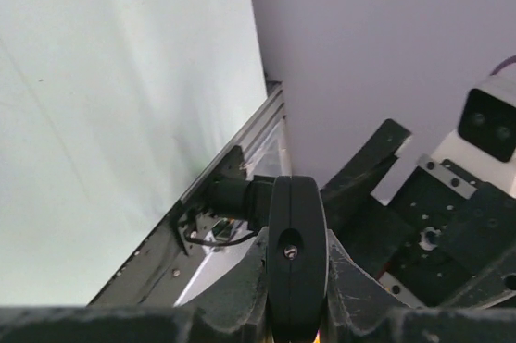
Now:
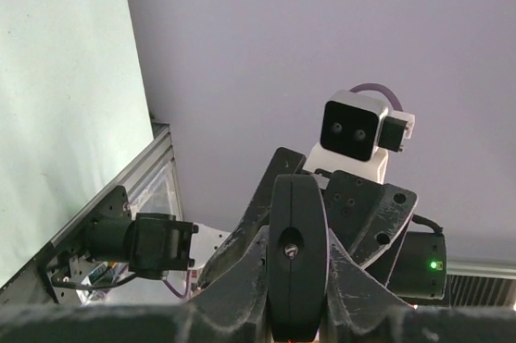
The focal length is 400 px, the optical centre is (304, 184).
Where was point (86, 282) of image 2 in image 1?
[209, 236]
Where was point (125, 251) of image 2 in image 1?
[244, 211]
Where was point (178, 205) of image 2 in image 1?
[288, 162]
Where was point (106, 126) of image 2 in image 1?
[225, 88]
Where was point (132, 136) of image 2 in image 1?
[249, 96]
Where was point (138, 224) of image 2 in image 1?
[255, 188]
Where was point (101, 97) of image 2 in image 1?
[221, 59]
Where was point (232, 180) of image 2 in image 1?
[342, 139]
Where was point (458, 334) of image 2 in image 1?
on the gripper
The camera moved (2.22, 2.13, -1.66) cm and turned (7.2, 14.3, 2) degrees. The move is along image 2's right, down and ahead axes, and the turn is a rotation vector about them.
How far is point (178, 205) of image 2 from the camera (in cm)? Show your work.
In image 1: (288, 162)
Lens distortion: small
With the camera's turn undone = (288, 162) rotated by (-7.2, -14.3, -2) degrees = (185, 215)
Shift in y = 215 - 205 = 10 px
Pixels from centre = 215 - 184 = 31 px
Depth = (focal length × move down - pixels from centre × move ahead) / shift = (400 × 2.13 - 31 × (-1.66)) / 10 = (852 - (-51.46)) / 10 = 903.46 / 10 = 90.3 cm
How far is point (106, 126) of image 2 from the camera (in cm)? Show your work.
In image 1: (225, 88)
Lens distortion: small
With the camera's turn undone = (225, 88) rotated by (-7.2, -14.3, -2) degrees = (114, 139)
Shift in y = 139 - 126 = 13 px
Pixels from centre = 139 - 184 = -45 px
Depth = (focal length × move down - pixels from centre × move ahead) / shift = (400 × 2.13 - (-45) × (-1.66)) / 13 = (852 - 74.7) / 13 = 777.3 / 13 = 59.8 cm
